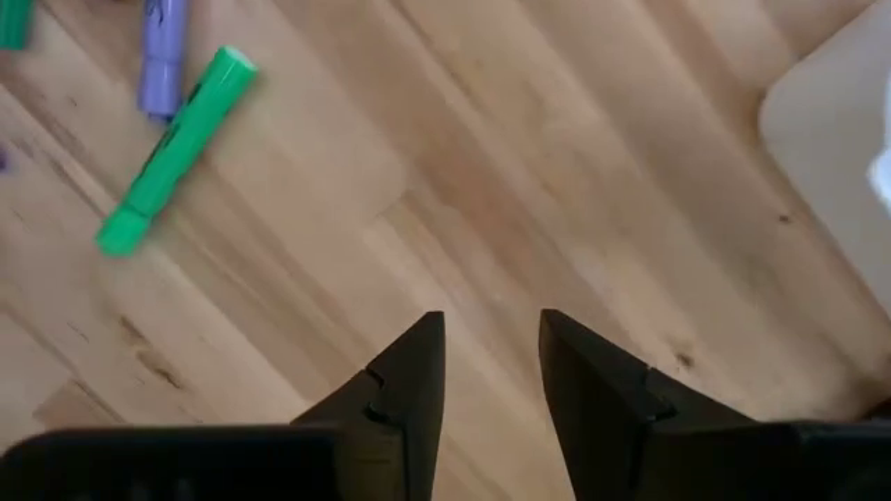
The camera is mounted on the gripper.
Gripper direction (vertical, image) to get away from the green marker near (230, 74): down.
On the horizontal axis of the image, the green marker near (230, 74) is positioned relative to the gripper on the left.
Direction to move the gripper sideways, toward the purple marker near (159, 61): left.
